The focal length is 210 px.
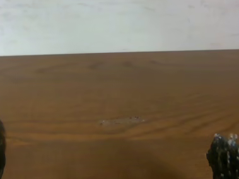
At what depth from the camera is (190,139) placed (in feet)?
1.105

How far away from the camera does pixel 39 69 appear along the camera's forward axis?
0.517 meters

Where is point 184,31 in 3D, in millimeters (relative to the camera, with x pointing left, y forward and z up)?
(-190, 616, 172)

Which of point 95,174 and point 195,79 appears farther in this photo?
point 195,79

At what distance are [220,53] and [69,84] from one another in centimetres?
46.0

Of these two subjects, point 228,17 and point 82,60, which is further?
point 228,17

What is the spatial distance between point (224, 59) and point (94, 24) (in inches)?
15.04

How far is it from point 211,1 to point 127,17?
0.772 ft

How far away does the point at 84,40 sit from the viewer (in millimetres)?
590

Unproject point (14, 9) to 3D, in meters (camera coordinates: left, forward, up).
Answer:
(0.281, 0.520, 0.214)

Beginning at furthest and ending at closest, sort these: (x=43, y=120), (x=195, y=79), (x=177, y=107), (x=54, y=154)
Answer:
(x=195, y=79) > (x=177, y=107) > (x=43, y=120) > (x=54, y=154)

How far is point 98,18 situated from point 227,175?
1.768 feet

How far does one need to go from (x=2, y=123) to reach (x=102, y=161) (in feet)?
0.644

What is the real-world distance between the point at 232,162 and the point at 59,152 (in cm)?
26.5

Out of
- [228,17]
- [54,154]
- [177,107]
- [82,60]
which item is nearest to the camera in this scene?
[54,154]

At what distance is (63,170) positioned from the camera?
0.277 m

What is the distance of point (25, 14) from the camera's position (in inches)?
20.84

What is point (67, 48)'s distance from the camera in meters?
0.597

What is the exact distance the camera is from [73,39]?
58.4cm

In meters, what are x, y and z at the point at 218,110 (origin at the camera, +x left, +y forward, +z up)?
(-0.186, 0.403, -0.040)

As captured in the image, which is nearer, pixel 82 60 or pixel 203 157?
pixel 203 157

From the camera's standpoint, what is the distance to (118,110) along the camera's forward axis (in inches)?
15.37

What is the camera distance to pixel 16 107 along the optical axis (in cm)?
38.4
